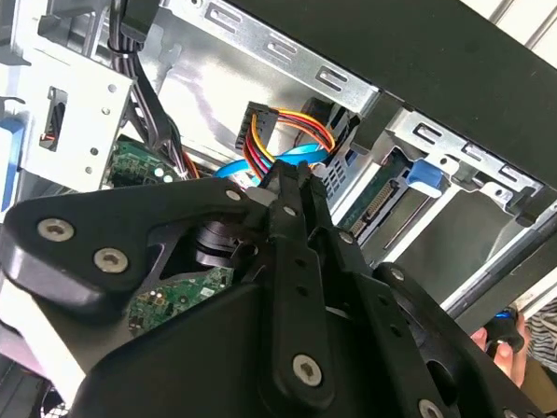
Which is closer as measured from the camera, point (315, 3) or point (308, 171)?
point (315, 3)

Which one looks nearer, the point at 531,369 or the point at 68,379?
the point at 68,379

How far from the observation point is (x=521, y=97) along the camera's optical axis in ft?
0.458

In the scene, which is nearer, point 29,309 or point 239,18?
point 29,309

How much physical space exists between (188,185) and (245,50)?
0.059m

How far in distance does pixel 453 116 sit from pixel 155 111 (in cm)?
13.9

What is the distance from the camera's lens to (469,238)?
227 mm

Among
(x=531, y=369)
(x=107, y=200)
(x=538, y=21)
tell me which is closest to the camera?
(x=107, y=200)

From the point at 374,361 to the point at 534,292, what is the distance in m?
0.477

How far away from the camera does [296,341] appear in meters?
0.068

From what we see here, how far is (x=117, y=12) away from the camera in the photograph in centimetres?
14.2

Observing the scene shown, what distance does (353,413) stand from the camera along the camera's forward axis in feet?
0.221

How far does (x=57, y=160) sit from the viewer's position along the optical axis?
158 mm

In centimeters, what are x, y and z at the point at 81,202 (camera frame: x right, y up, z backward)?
(-4.2, 0.1, -7.8)

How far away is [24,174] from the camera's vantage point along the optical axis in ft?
0.552

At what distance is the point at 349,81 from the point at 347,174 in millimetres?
76

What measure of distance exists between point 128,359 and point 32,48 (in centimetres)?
13.3

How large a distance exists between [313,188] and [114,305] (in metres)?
0.099

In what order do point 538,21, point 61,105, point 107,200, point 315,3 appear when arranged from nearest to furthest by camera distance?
1. point 107,200
2. point 315,3
3. point 61,105
4. point 538,21

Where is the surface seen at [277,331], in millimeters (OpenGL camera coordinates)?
(0, -23, -68)

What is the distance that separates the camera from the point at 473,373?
90 mm

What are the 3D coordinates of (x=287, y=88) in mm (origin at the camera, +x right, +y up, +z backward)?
(8, 100, -306)

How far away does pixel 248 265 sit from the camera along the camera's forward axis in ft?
0.355
